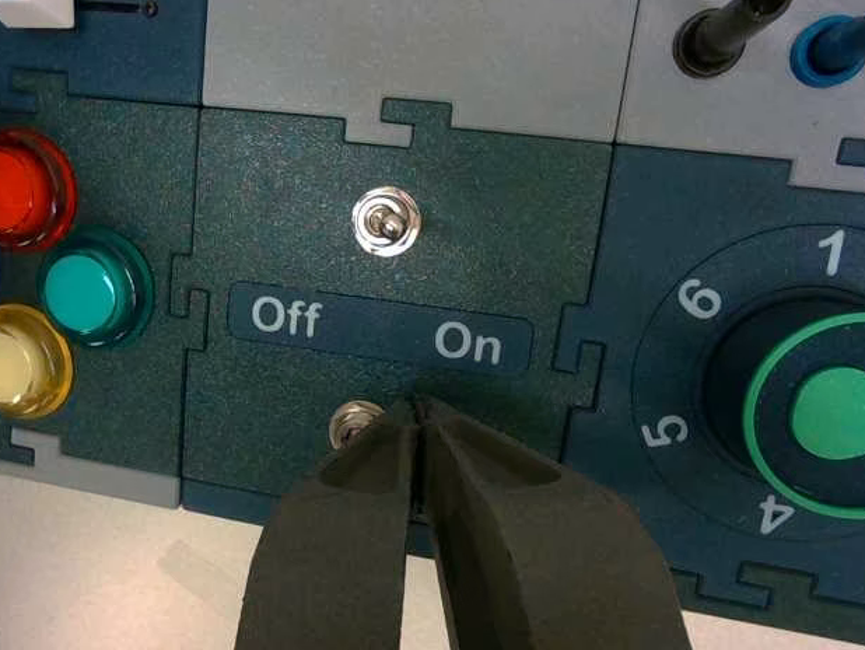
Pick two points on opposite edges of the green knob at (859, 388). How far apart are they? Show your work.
Actual size ≈ 4.0 cm
Edges: (859, 314), (859, 517)
Size in the image = 517 − 314 = 203 px
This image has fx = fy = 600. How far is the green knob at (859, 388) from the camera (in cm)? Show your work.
Depth = focal length × actual size ÷ size in the image = 600 × 4.0 ÷ 203 = 11.8 cm
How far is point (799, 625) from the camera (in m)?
0.14
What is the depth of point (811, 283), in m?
0.13
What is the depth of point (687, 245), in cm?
13.4
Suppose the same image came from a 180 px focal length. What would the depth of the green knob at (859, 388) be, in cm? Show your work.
Depth = focal length × actual size ÷ size in the image = 180 × 4.0 ÷ 203 = 3.5 cm
